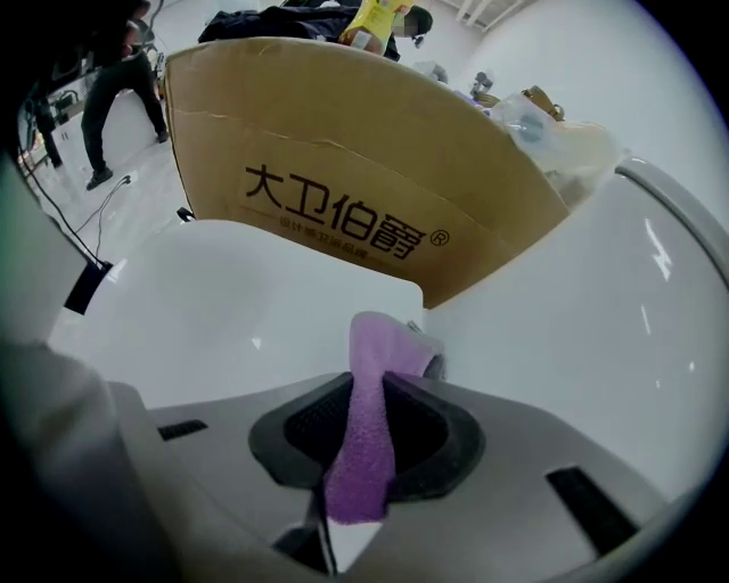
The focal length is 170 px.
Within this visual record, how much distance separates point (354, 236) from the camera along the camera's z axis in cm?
31.2

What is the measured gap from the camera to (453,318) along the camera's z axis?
0.212 meters

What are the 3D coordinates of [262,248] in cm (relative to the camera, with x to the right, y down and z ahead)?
(-13.2, -5.4, 19.7)

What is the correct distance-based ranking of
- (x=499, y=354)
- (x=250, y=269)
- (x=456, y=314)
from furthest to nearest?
(x=456, y=314)
(x=250, y=269)
(x=499, y=354)

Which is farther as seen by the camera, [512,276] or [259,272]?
[259,272]

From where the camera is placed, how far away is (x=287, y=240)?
212 mm

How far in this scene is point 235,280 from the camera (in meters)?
0.171

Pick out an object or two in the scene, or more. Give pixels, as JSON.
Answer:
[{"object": "purple cloth strip", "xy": [362, 443]}]

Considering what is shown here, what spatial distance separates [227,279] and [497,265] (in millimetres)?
446

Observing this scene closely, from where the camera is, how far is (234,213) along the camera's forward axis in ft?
1.004

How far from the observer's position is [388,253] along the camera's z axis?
331mm

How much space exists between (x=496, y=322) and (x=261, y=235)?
0.965 ft

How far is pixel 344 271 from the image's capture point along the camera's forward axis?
218mm

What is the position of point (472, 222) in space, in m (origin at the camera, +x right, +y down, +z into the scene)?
(0.171, -0.111, 0.244)

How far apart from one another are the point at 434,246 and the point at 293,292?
0.249 metres

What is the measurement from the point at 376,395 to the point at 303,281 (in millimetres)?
149

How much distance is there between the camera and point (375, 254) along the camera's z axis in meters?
0.339

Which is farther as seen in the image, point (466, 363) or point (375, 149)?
point (375, 149)
